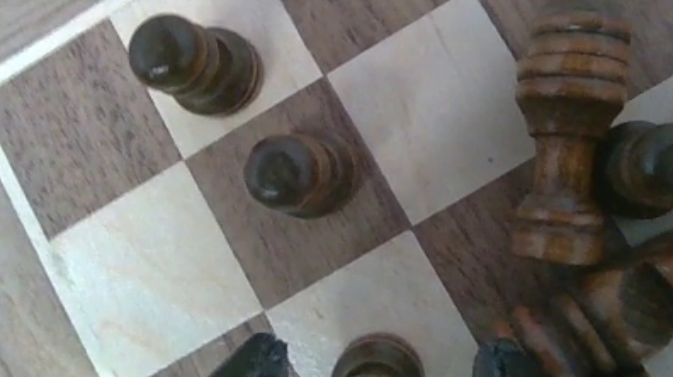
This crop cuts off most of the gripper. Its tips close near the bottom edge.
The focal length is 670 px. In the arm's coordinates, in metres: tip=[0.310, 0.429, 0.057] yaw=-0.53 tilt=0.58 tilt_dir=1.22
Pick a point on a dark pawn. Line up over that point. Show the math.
Dark pawn: pixel (203, 65)
Spot straight below the gripper: (389, 361)
Error right in the image ≈ -0.025 m
Error up in the image ≈ 0.043 m
Image right, in the arm's axes = (cos(yaw), sin(yaw)) = (cos(-0.53), sin(-0.53)) = (0.863, -0.506)
Image up, in the arm's axes = (-sin(yaw), cos(yaw)) = (0.506, 0.863)
Move = error right × image right + error up × image up = -0.025 × (0.863, -0.506) + 0.043 × (0.506, 0.863) = (0.000, 0.050) m
Goal = tip + move = (0.310, 0.429) + (0.000, 0.050) = (0.310, 0.479) m
Distance to move = √(0.000² + 0.050²) = 0.050 m
Already lined up (within 0.02 m)? 0.050 ≥ 0.02, so no
